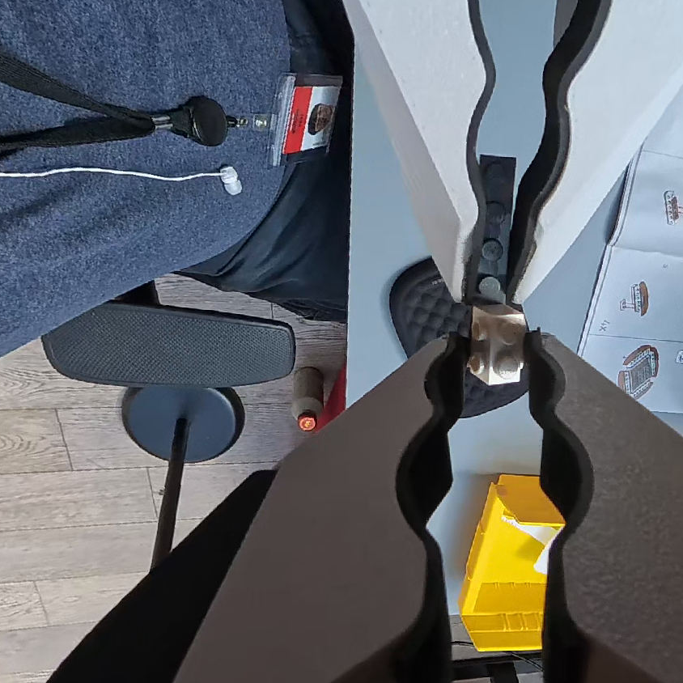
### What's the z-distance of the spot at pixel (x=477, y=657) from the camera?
208.8 cm.

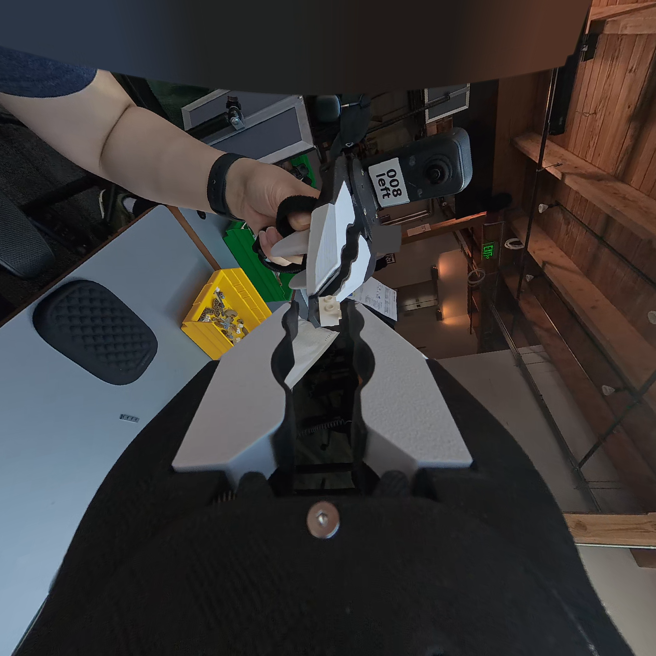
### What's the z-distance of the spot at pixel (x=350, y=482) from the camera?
371.2 cm.

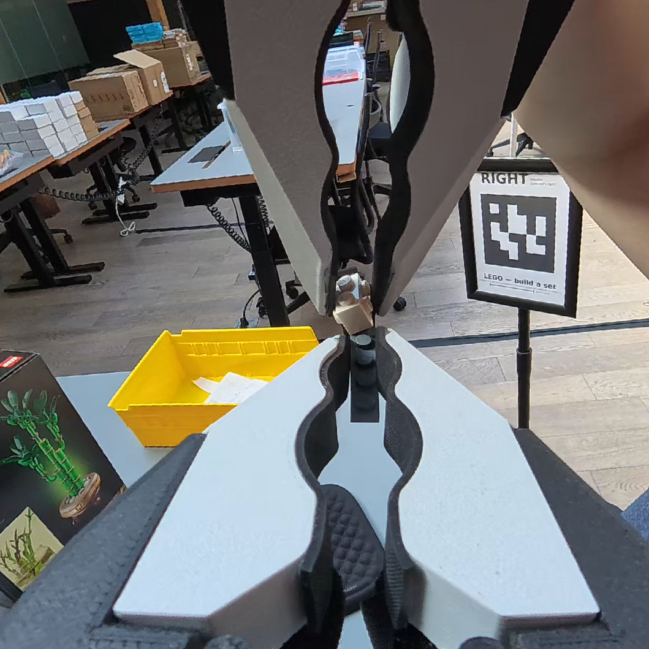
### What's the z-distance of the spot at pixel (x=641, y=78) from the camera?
27.7 cm.

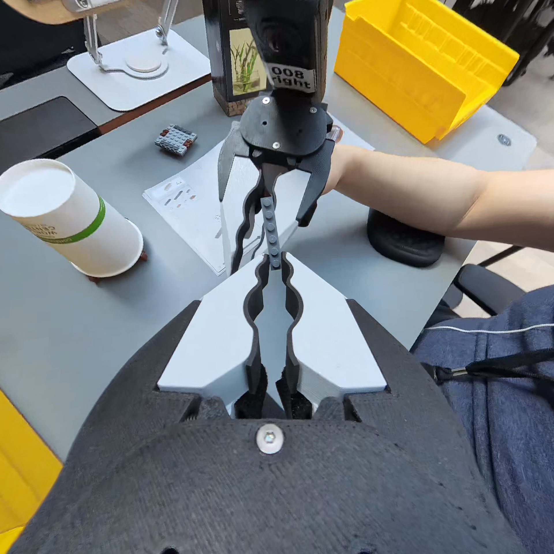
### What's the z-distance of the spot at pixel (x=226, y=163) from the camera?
19.3 cm.

